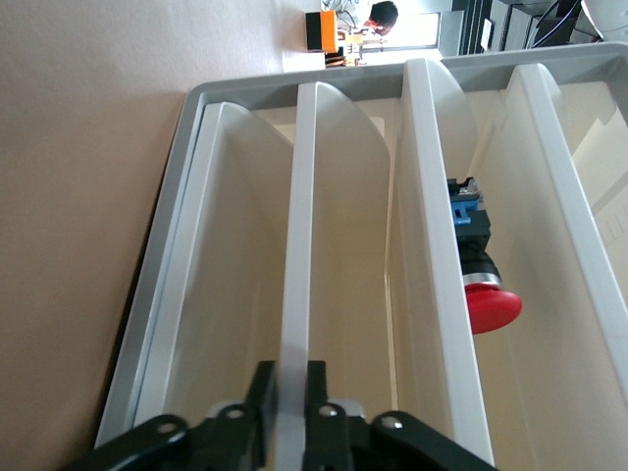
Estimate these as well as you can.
How much extra distance from the camera does point (462, 69) have compared with the red-capped button at (486, 305)? Answer in a sentence.
The depth of point (462, 69) exceeds that of the red-capped button at (486, 305) by 0.063 metres.

What's the as-the-crow-flies distance from point (196, 310) to point (157, 18)? Answer in a sentence.
distance from point (196, 310) to point (157, 18) is roughly 0.176 metres

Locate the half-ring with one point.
The camera can't see the half-ring from here.

